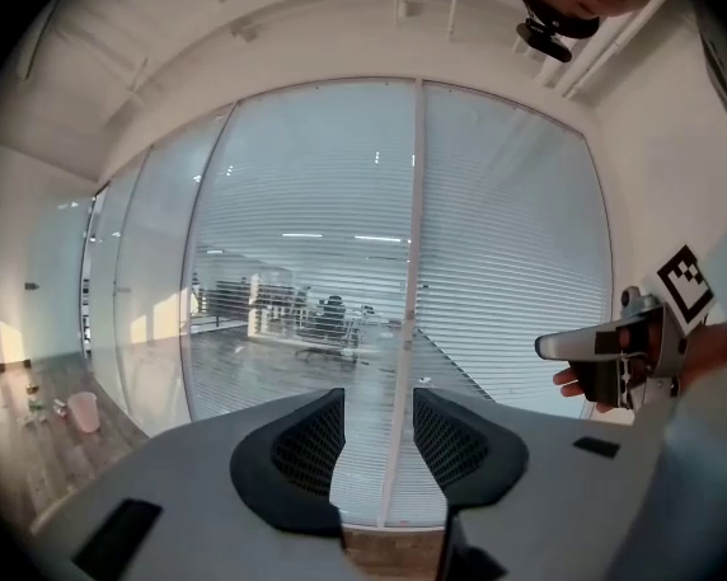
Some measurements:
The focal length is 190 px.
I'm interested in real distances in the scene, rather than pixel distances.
The straight-line distance between point x=351, y=437 and point x=361, y=379 is 267 mm.
The vector from point x=473, y=154 to point x=388, y=390 has a length of 1043 mm.
From the viewpoint of this photo, point x=351, y=437 is 653 mm away.
The range from the camera to point x=388, y=390 is 649 mm.
Along the camera's viewing axis, point x=398, y=178 is 689 mm out.
The depth of point x=361, y=379 is 664 mm.
Judging by eye, point x=278, y=276 is 724 mm from the camera.
